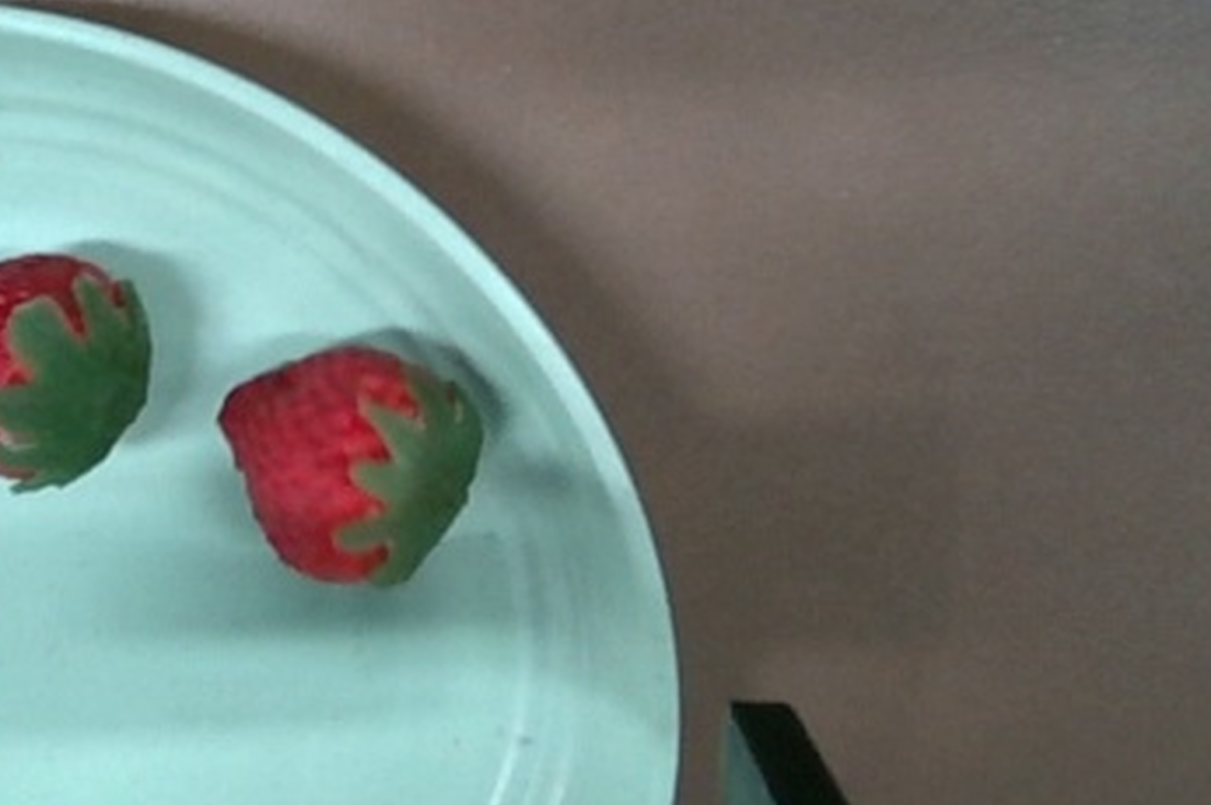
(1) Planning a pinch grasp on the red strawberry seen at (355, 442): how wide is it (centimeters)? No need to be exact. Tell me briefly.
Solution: Width-wise, the red strawberry seen at (355, 442) comes in at 3 cm.
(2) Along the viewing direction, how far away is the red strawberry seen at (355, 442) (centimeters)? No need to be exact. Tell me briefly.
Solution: Looking through the camera, the red strawberry seen at (355, 442) is about 18 cm away.
